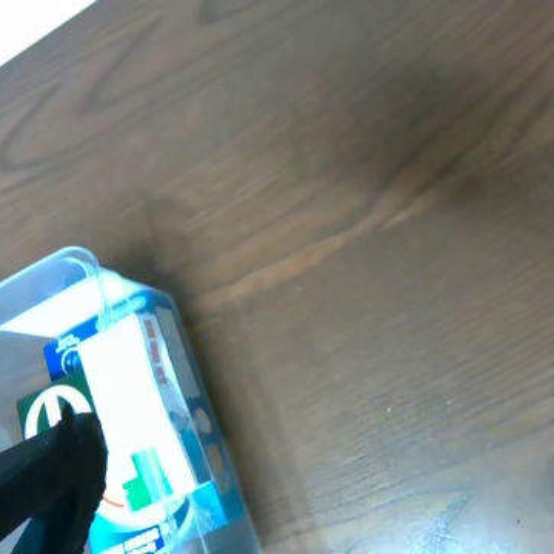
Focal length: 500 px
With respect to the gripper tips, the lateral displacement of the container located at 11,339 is 9.6 in left.
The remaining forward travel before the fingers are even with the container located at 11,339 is 9.0 in.
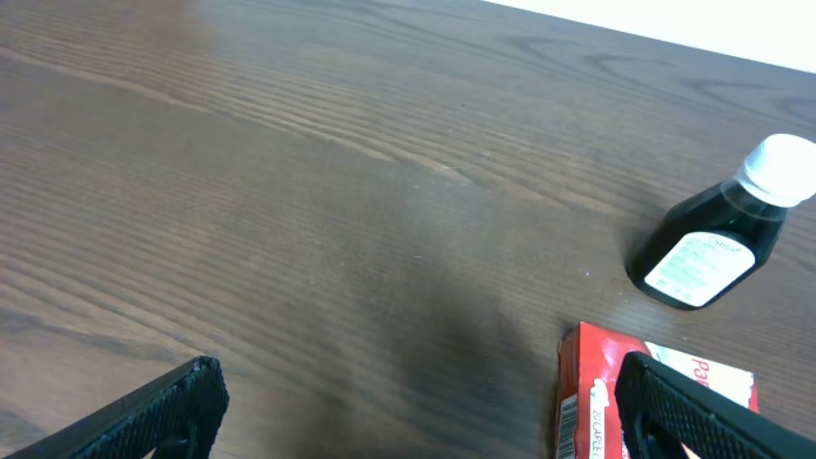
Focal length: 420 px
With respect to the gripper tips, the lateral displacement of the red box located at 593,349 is 3.6 in right.
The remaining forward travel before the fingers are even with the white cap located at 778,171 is 4.3 in.
